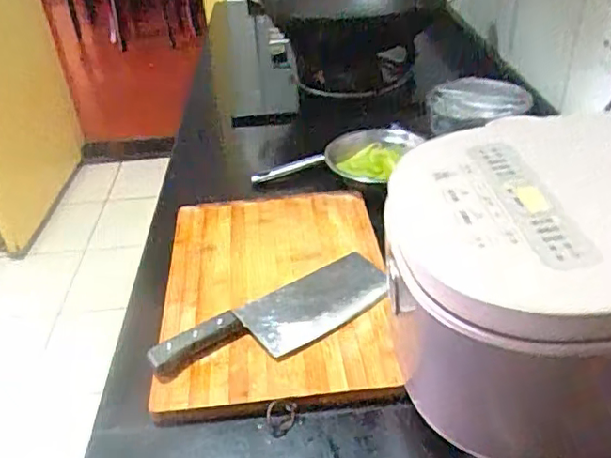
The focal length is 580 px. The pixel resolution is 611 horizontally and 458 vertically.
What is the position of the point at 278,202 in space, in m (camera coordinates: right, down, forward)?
(-0.038, -0.038, 0.828)

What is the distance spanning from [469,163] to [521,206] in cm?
8.2

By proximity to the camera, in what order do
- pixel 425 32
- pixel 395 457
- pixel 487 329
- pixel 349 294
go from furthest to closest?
pixel 425 32, pixel 349 294, pixel 395 457, pixel 487 329

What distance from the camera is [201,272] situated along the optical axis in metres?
0.716

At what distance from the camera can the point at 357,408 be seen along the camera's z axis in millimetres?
543

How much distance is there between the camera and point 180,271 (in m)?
0.714

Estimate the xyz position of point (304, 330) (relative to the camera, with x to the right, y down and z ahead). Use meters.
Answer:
(-0.002, 0.109, 0.621)

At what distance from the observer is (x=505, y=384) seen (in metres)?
0.507

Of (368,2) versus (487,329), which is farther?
(368,2)

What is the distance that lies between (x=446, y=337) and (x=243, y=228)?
338 mm

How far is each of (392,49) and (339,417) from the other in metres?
1.050

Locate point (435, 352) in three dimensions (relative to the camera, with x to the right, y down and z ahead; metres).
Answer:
(0.125, 0.118, 0.557)

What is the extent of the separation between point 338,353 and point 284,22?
2.880 ft

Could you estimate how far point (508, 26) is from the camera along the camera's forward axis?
127.8cm

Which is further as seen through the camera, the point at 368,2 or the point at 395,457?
the point at 368,2

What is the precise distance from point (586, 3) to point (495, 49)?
11.83 inches

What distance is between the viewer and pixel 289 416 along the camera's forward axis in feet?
1.787

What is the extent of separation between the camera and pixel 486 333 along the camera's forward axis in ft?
1.249

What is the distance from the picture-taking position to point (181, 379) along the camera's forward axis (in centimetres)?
57.5

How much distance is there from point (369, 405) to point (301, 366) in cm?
8.0

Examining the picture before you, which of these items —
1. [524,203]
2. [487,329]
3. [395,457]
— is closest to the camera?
[487,329]

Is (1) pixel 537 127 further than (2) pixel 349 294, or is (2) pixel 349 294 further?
(2) pixel 349 294

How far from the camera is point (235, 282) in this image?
0.708 meters
